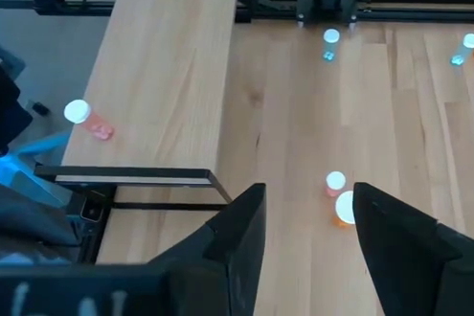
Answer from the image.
In this picture, how far from the camera is the white cap at (79, 109)? No need to be exact. Answer in a sentence. -> I'd estimate 35 cm.
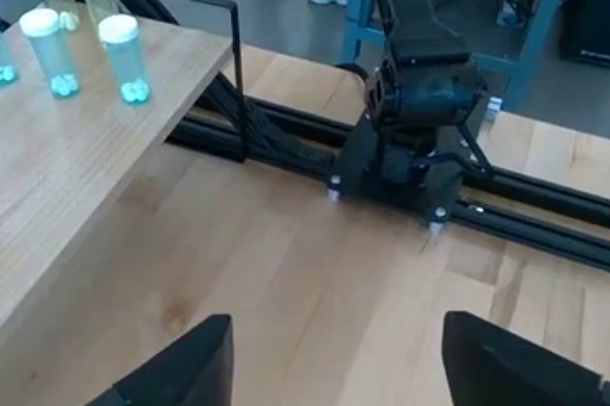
In this picture, how far from the camera is the ribbed white cap at (41, 22)? No need to be exact. Answer in a sentence. -> I'd estimate 40 cm.
